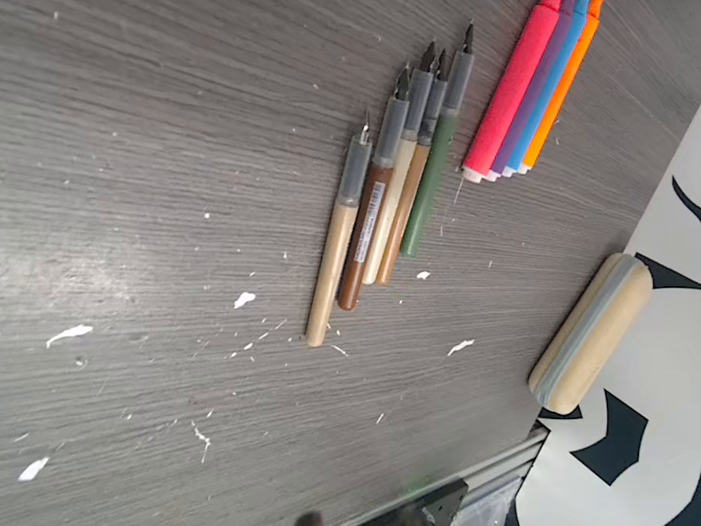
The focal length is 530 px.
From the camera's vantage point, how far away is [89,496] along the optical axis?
24.7cm

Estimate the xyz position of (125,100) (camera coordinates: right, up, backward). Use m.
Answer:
(-0.076, 0.052, -0.178)

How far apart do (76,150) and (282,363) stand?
0.158m

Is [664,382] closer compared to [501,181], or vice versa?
[501,181]

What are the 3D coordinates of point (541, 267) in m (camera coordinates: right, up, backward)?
(0.174, -0.003, -0.476)

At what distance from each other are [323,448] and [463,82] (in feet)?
0.784

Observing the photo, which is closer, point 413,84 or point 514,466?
point 413,84

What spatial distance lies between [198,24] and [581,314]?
19.78 inches

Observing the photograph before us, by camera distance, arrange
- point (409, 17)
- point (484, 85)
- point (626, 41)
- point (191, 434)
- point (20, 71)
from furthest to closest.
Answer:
point (626, 41), point (484, 85), point (191, 434), point (409, 17), point (20, 71)

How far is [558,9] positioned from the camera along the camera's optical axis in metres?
0.294

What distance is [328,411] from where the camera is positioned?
0.348 m

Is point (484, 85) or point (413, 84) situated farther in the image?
point (484, 85)

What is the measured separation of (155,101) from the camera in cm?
18.5

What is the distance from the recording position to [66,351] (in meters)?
0.205

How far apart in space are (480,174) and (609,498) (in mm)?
556

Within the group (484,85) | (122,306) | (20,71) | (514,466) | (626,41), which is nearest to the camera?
(20,71)

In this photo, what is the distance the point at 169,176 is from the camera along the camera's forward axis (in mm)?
200

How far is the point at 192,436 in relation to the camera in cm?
27.5

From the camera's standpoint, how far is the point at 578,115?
0.395 meters

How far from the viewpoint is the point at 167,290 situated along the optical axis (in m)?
0.223

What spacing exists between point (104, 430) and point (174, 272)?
0.246 feet

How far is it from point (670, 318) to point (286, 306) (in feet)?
1.838

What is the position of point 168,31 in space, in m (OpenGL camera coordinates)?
(-0.061, 0.074, -0.177)
